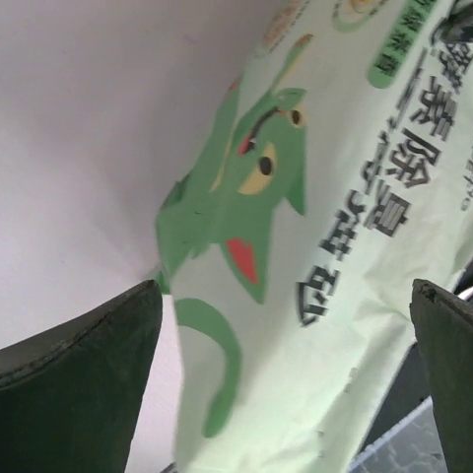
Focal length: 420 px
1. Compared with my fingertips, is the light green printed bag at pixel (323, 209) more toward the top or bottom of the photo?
top
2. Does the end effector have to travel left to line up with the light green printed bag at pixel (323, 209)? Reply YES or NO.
NO
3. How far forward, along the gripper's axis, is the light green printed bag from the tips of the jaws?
~3.3 cm
